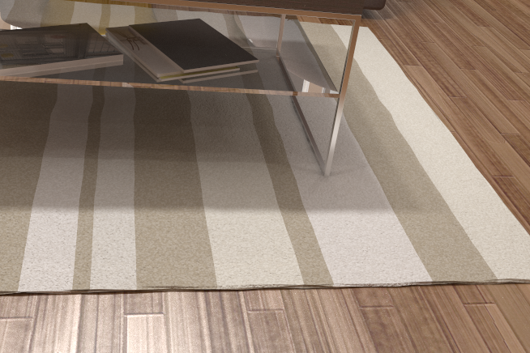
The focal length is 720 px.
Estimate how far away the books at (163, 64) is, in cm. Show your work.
Opposite edges: (108, 27), (231, 72)
Actual size ≈ 37.4 cm
Size in the image = √((231 − 108)² + (72 − 27)²) = 131 px
Distance from the camera = focal length × actual size / size in the image = 720 × 37.4 / 131 = 205.6 cm
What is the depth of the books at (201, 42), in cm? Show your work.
Opposite edges: (130, 25), (257, 59)
Actual size ≈ 38.1 cm
Size in the image = √((257 − 130)² + (59 − 25)²) = 131 px
Distance from the camera = focal length × actual size / size in the image = 720 × 38.1 / 131 = 209.4 cm
